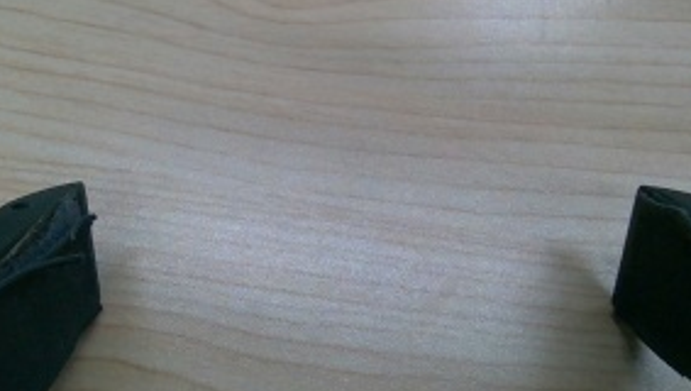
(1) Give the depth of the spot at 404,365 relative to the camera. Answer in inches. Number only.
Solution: 3.6
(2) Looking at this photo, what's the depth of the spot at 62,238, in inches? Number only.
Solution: 2.9
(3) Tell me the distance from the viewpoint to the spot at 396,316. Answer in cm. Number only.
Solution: 9.5
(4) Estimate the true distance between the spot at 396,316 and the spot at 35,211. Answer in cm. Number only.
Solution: 6.1
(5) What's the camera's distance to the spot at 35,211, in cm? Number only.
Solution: 7.1
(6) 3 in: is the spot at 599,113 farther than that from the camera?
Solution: Yes.
